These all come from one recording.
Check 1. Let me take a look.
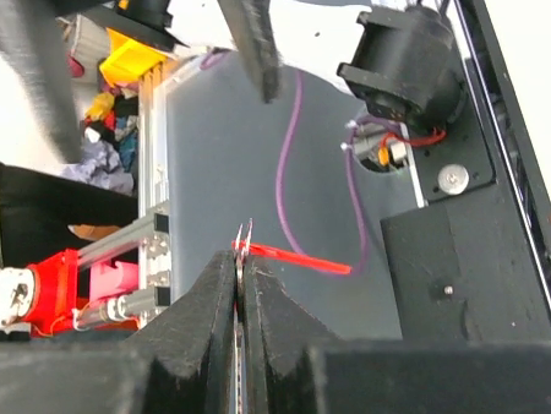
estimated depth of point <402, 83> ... 39.4 cm
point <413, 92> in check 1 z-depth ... 39.7 cm
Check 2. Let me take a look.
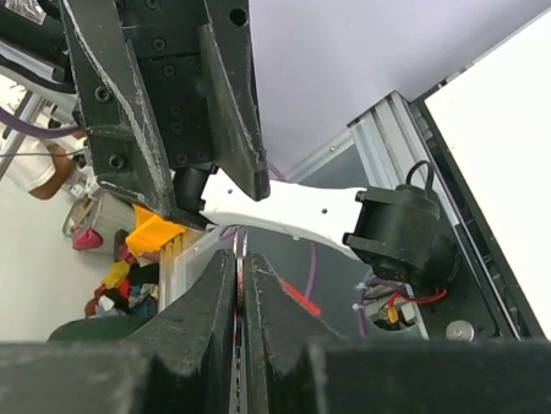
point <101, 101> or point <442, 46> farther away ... point <442, 46>
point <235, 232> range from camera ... 82.7 cm
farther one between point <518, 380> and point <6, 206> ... point <6, 206>
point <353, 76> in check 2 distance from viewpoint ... 69.7 cm
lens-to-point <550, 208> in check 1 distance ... 42.5 cm
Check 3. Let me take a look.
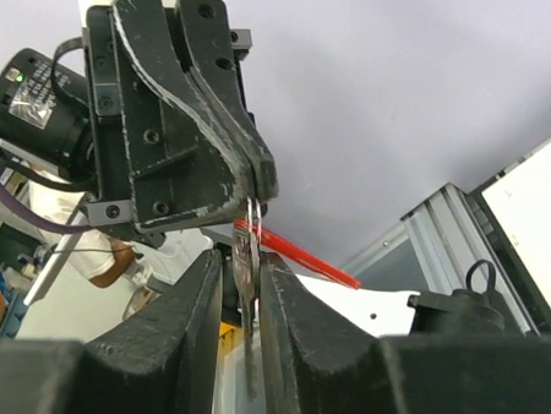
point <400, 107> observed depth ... 61.6 cm
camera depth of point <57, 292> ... 251.6 cm
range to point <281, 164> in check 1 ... 64.0 cm
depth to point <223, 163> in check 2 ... 21.1 cm
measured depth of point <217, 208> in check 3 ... 15.6 cm
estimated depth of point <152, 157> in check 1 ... 85.6 cm
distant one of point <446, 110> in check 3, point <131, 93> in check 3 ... point <446, 110> in check 3
